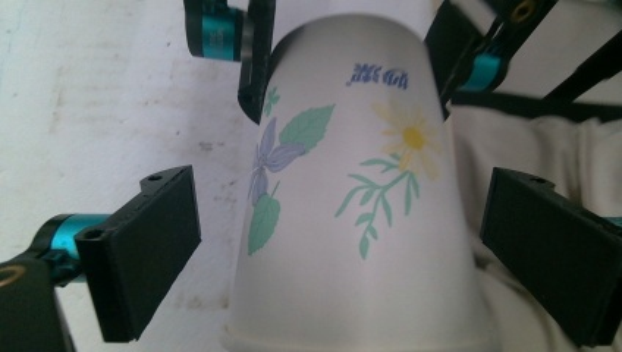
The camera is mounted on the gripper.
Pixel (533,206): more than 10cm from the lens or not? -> Nope
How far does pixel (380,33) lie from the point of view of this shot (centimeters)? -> 8.4cm
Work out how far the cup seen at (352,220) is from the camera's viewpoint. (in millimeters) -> 66mm
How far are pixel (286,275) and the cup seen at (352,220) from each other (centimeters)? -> 1.8cm
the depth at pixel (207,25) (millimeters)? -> 87mm
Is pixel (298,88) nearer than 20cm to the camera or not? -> Yep
